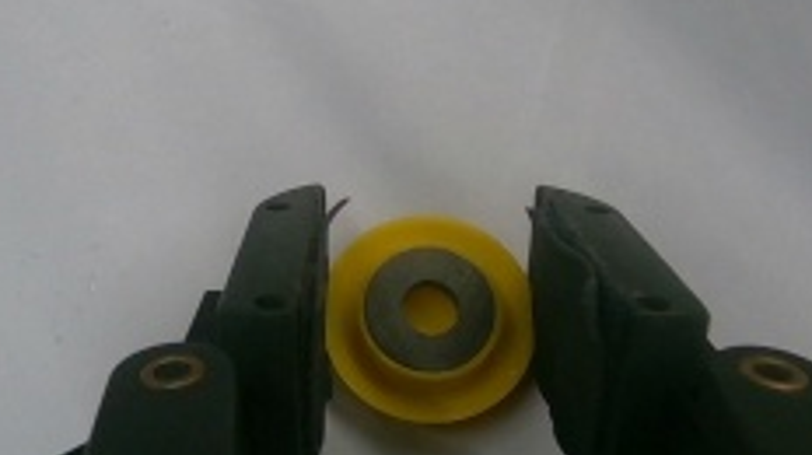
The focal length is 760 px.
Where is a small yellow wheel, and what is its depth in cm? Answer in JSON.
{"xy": [400, 372], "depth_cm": 9.0}
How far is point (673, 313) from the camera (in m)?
0.068
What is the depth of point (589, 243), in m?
0.082
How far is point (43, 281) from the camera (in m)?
0.113
